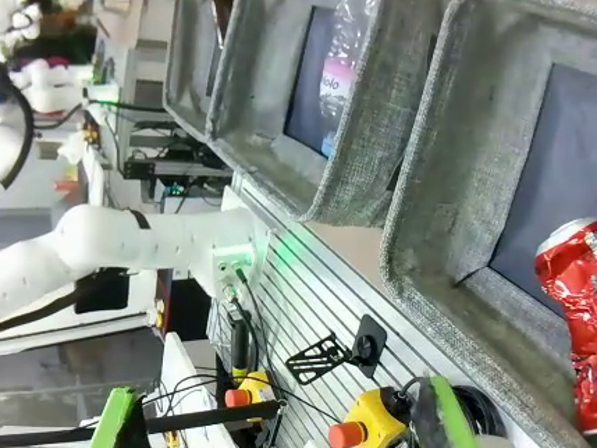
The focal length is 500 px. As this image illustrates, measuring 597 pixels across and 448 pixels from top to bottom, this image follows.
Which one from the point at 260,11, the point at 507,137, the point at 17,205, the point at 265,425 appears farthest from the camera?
the point at 17,205

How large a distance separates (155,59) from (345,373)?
76.82 inches

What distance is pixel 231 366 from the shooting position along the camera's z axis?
1085 mm

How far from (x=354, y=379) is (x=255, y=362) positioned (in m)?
0.328

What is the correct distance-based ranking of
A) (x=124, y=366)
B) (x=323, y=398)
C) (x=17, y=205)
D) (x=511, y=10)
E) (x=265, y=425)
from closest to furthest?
(x=511, y=10)
(x=323, y=398)
(x=265, y=425)
(x=124, y=366)
(x=17, y=205)

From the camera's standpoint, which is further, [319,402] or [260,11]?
[319,402]

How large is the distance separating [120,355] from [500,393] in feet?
12.589

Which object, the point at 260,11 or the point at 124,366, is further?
the point at 124,366

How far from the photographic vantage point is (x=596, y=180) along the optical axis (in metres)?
0.292

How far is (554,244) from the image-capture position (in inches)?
10.90

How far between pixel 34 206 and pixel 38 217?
19.8cm

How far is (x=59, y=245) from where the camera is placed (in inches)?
31.52

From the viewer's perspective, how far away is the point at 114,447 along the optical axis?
0.336ft

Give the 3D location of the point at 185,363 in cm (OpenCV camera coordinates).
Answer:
(-26.4, 32.8, 113.9)

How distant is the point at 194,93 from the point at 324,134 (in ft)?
1.397

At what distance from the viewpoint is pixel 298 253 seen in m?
0.895

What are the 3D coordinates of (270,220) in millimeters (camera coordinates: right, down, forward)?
(-54, -7, 981)

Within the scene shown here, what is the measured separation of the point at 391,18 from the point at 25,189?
18.150 ft

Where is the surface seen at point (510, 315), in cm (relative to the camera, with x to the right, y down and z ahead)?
(15.8, 6.5, 35.1)

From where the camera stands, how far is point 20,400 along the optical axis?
2991mm

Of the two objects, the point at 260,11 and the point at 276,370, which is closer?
the point at 260,11

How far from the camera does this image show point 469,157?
1.201 feet

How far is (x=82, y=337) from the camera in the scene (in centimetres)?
358.6
